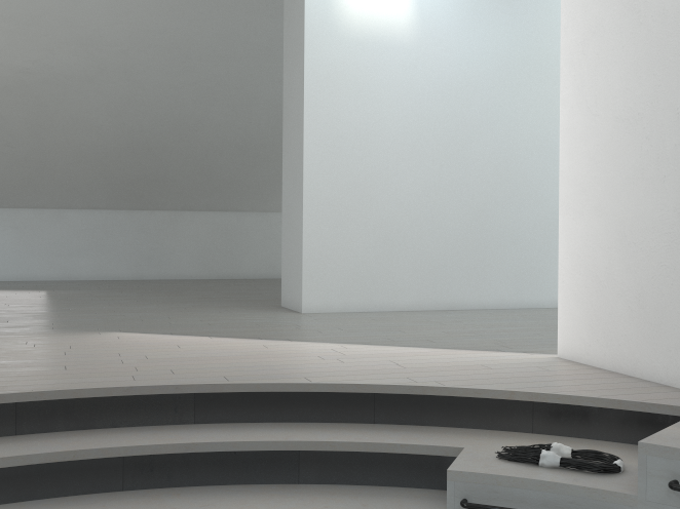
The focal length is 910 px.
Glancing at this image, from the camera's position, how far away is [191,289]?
10073 mm

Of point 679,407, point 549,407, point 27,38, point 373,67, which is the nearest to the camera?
point 679,407

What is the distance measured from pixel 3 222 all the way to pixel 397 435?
29.3 ft

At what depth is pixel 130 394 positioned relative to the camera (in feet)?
12.8

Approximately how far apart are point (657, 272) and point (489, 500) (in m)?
1.47

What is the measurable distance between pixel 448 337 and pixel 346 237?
192 cm

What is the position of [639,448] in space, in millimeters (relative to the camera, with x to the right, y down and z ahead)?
(959, 623, 2904)

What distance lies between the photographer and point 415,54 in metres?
7.57

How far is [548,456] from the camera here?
325 centimetres

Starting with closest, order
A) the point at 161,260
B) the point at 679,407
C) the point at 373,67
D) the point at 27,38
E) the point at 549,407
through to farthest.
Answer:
the point at 679,407, the point at 549,407, the point at 373,67, the point at 27,38, the point at 161,260

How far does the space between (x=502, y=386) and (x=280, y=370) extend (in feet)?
3.49

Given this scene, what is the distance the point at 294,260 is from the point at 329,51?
1.73 metres

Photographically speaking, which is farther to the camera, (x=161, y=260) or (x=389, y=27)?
(x=161, y=260)

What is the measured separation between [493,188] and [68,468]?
5119mm

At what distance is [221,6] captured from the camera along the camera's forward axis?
9.38 metres

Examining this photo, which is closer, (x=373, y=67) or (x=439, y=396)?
(x=439, y=396)

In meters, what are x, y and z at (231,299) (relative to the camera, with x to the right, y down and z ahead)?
(-1.04, 0.43, 8.78)

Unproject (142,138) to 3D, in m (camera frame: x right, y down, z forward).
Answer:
(-2.34, -1.38, 10.81)

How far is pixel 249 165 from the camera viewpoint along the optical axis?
37.9 ft

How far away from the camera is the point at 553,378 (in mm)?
4161

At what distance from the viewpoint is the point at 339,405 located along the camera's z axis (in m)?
4.00

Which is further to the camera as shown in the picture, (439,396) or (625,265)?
(625,265)

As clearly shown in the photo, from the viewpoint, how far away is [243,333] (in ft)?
19.4
